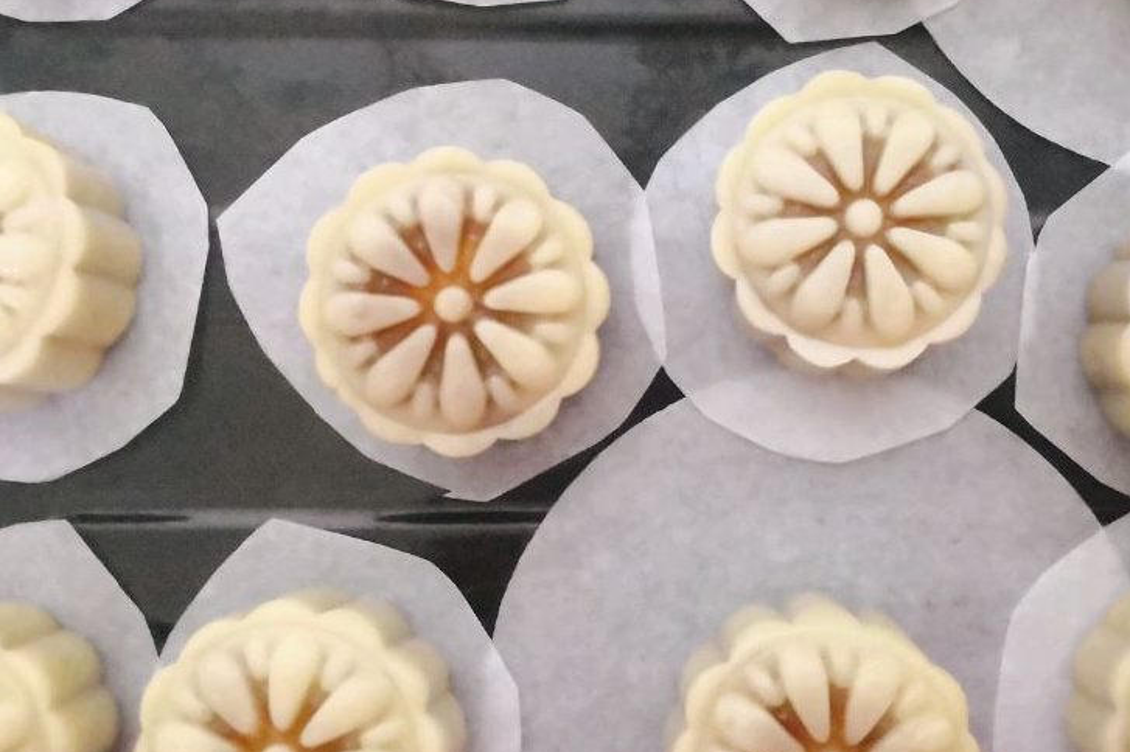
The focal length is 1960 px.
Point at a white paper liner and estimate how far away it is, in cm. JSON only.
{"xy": [406, 139], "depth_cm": 34.7}
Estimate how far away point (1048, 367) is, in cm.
34.7
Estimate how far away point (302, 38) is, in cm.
35.2
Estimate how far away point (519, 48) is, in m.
0.35
